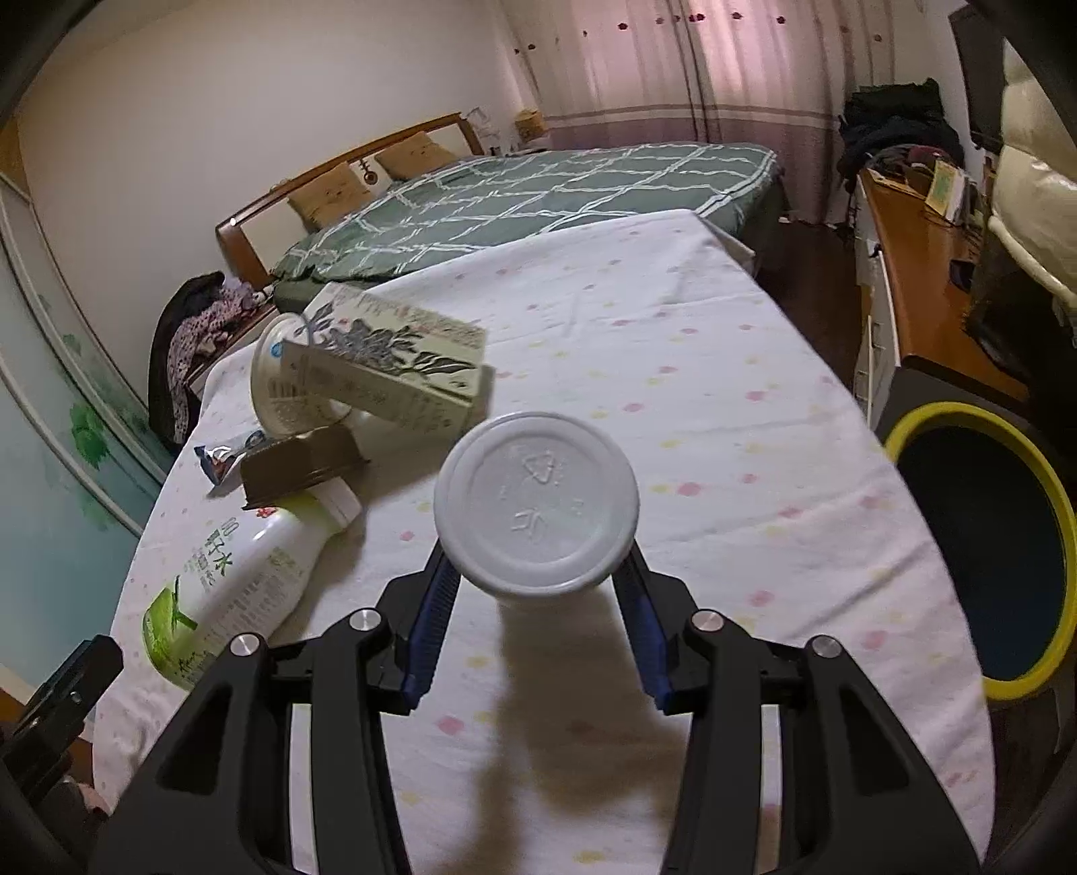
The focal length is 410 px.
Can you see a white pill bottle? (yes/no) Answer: Yes.
